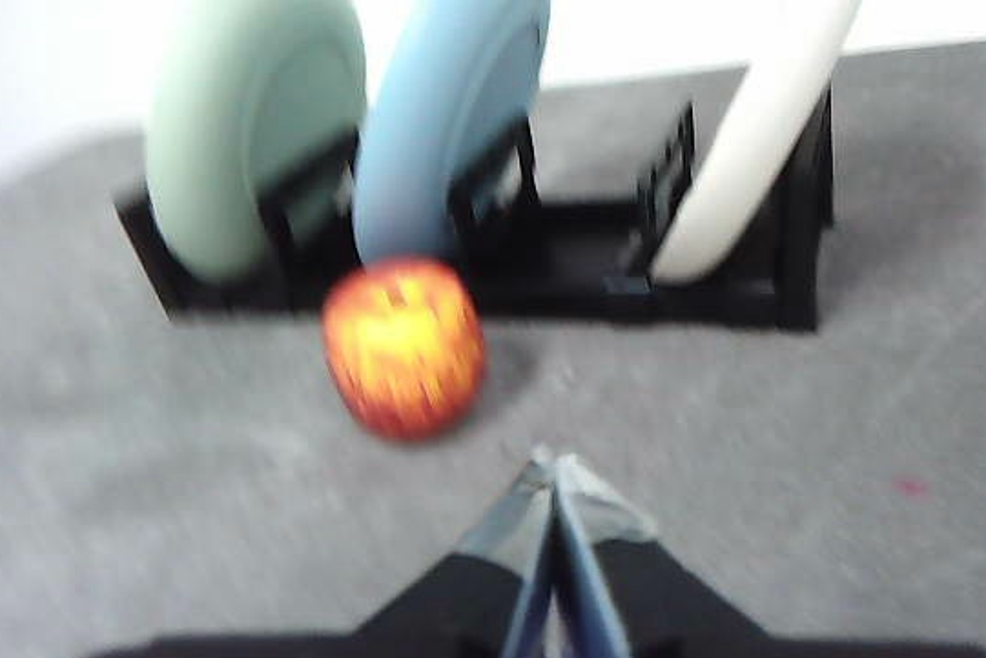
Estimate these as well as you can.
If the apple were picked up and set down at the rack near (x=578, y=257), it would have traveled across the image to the right.
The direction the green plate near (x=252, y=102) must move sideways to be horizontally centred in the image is right.
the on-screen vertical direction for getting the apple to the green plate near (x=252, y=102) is up
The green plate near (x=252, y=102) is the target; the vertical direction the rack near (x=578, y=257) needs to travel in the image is up.
